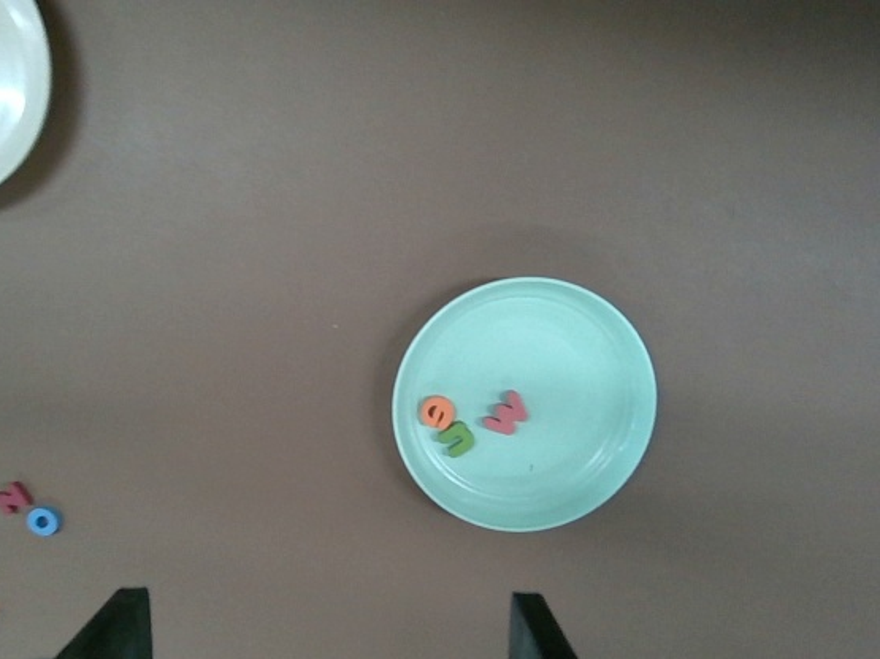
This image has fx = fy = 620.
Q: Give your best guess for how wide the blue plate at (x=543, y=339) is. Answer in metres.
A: 0.197 m
